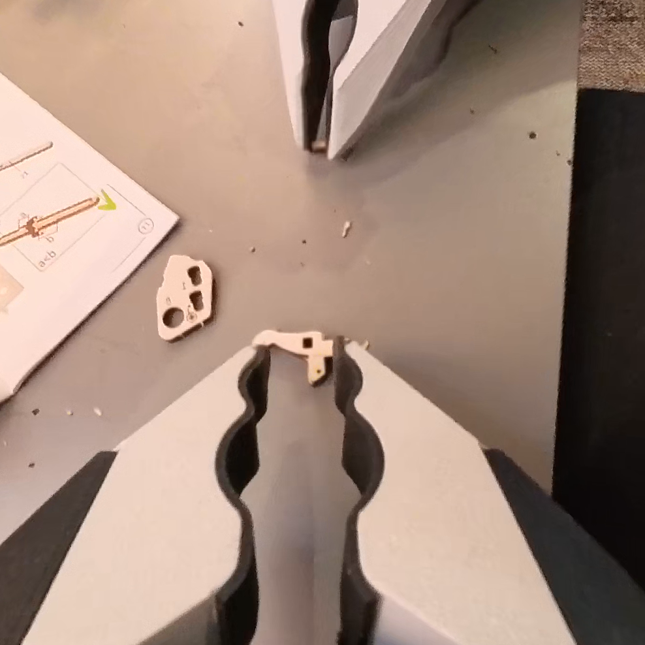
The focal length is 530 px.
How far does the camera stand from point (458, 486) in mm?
84

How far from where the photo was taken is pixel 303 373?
17.7cm

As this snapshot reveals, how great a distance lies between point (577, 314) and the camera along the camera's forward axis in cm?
18.1

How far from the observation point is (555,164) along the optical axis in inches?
7.69

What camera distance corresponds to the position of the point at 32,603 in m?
0.062

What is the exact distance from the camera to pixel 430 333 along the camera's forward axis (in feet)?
0.583

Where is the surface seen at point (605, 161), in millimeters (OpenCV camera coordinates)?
(103, -55, 209)

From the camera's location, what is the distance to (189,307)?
0.611 ft

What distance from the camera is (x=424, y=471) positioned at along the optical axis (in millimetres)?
87

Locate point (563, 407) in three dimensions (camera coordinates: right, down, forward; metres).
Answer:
(0.077, 0.029, 0.170)

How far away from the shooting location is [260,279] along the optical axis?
0.192 m
